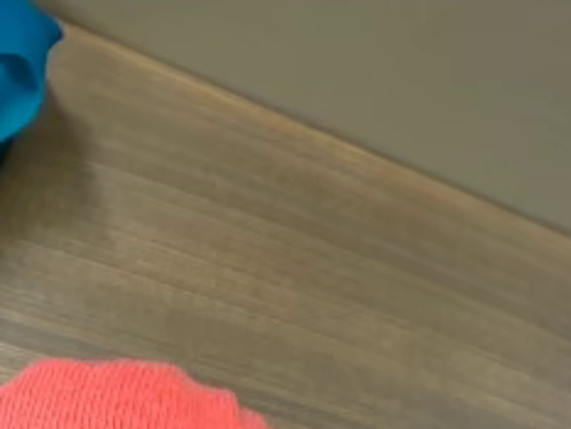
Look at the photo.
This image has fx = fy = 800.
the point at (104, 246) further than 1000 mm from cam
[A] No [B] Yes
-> [A] No
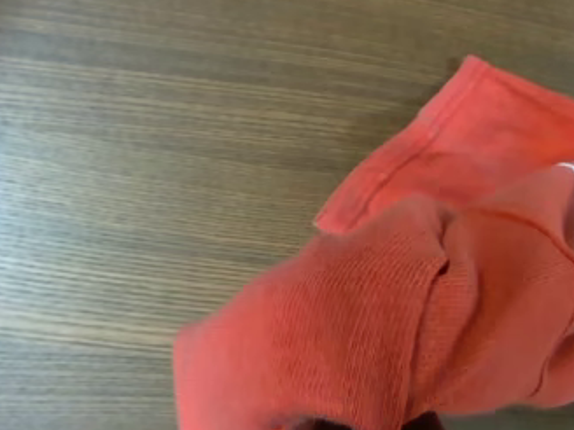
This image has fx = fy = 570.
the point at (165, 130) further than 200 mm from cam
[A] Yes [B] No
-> [A] Yes
